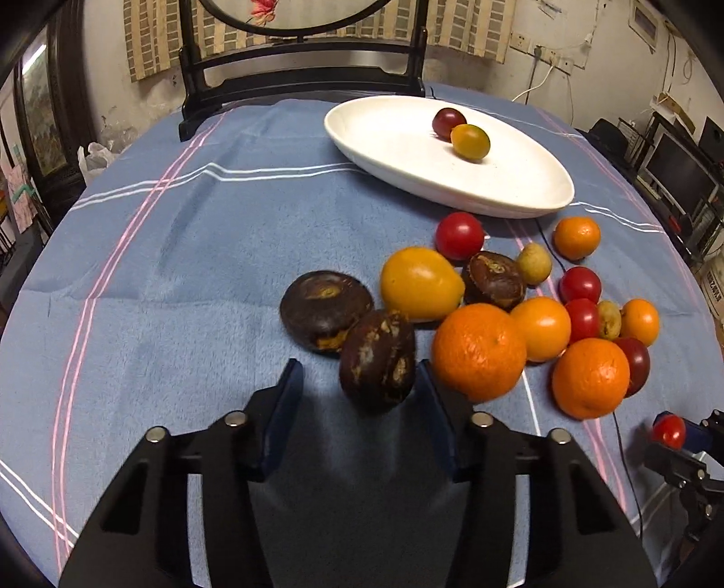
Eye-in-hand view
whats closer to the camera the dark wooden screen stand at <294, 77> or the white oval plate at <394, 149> white oval plate
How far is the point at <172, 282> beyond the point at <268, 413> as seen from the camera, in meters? 0.064
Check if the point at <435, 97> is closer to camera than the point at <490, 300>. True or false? False.
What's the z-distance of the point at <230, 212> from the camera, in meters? 0.184
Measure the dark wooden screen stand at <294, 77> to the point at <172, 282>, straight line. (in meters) 0.354
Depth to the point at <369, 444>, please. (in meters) 0.106
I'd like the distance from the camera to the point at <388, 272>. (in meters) 0.127
